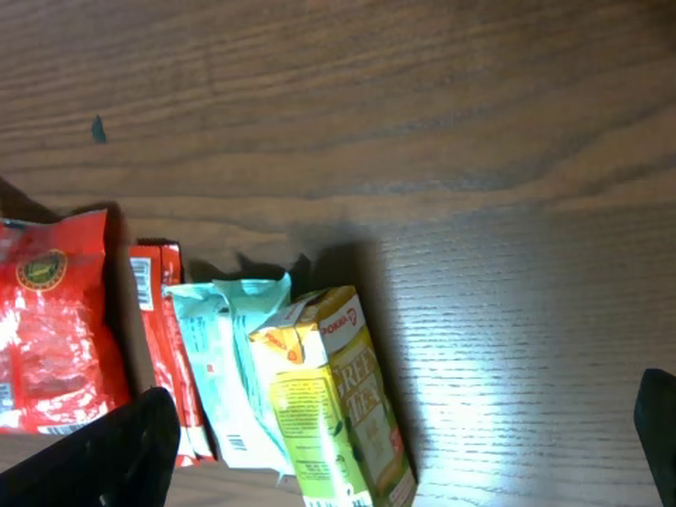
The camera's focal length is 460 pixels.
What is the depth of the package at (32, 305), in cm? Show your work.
Physical size ≈ 13.6 cm
Edge pixels: (21, 223), (49, 433)
Size in pixels = sqrt((49 - 21)^2 + (433 - 223)^2) = 212 px
Depth = focal length * physical size / size in pixels = 460 * 13.6 / 212 = 29.5 cm
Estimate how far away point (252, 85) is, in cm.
24.4
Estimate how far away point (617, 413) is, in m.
0.233
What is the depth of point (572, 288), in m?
0.224
